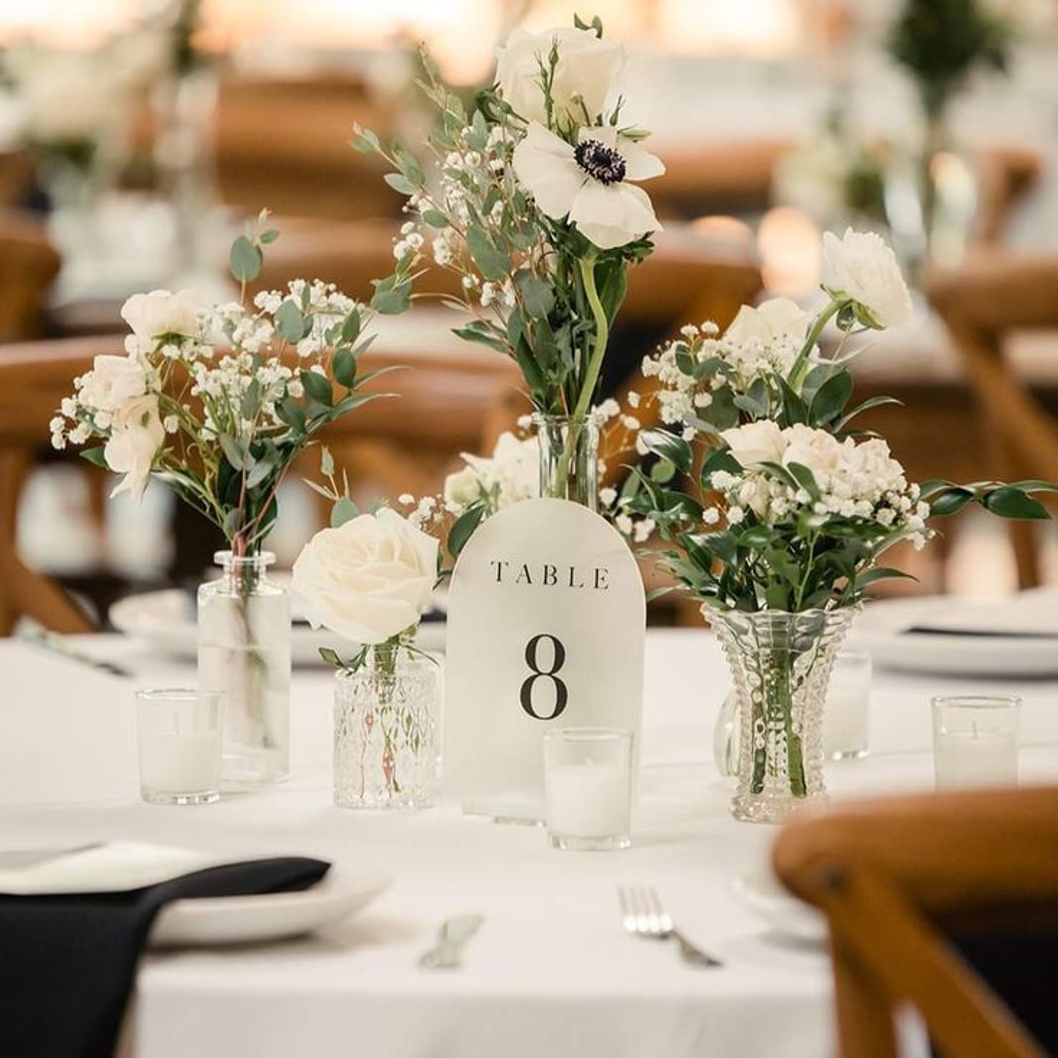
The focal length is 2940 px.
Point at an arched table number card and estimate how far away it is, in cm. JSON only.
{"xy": [536, 649], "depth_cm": 163.3}
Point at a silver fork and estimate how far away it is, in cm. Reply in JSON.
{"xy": [656, 923], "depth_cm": 139.6}
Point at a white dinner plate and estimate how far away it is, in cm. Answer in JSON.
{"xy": [183, 631], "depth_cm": 205.9}
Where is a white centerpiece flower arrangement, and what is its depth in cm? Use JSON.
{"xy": [785, 502], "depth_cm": 154.0}
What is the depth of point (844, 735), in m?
1.803
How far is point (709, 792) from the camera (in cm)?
170.2
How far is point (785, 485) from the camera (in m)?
1.543
